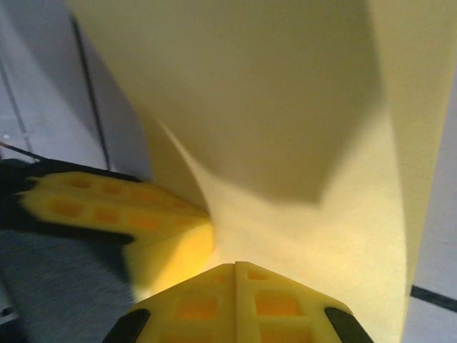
What is the remaining forward travel for the fingers to reach the paper at (285,107)? 9 mm
Quick one: lateral offset from the jaws to the paper at (285,107)? Right: 14 mm
Along the gripper frame's vertical axis, how far is the paper at (285,107) from where the gripper points? Up: 54 mm
